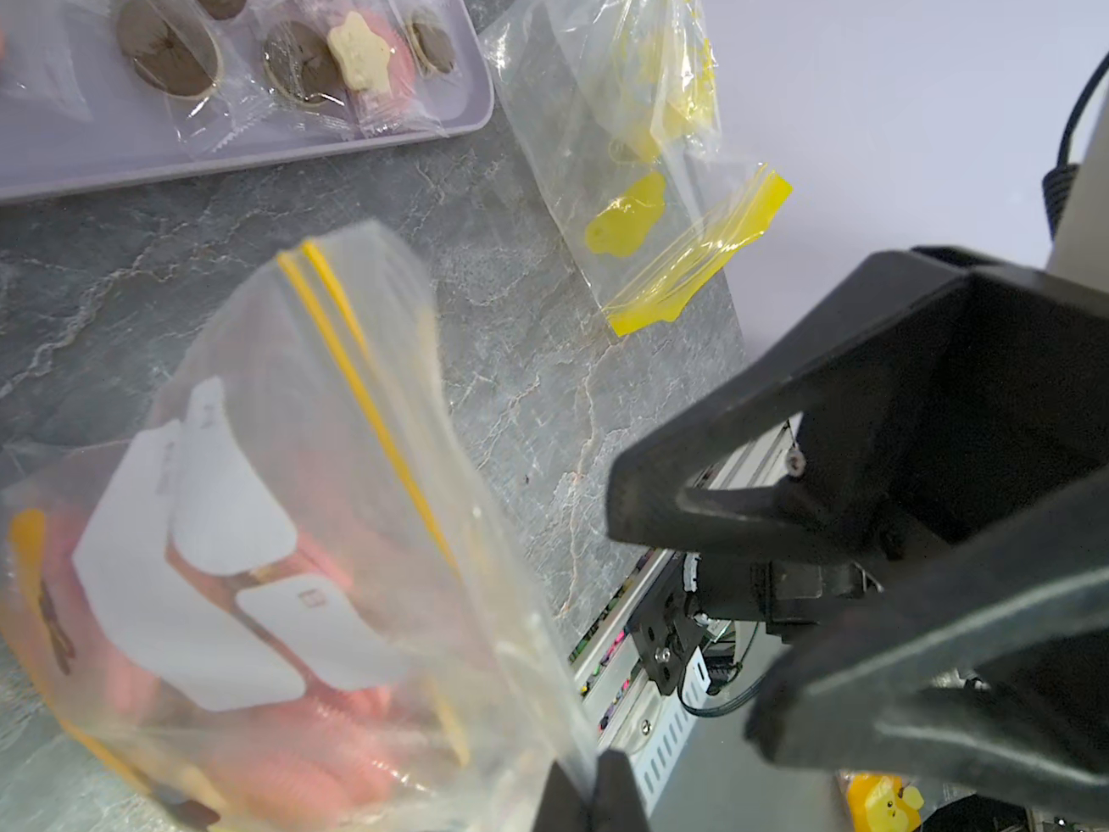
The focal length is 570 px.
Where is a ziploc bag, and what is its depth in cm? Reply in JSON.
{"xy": [595, 48], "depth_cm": 34.1}
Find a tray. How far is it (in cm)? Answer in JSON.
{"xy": [7, 143], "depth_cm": 18.2}
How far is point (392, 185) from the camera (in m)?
0.301
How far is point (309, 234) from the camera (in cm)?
26.2
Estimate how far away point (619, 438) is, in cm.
43.3
